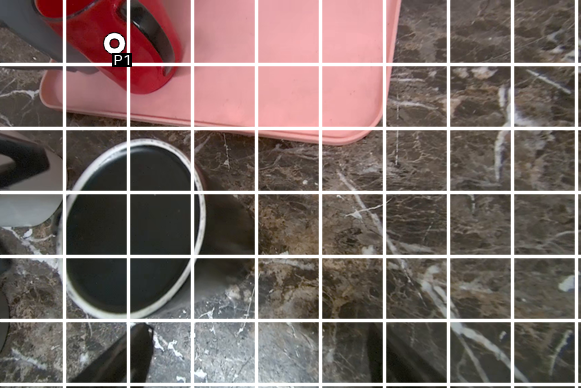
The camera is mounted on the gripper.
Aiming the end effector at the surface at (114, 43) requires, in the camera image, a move up.
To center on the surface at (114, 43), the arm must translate left.
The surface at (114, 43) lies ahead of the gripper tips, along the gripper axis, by 6.3 in.
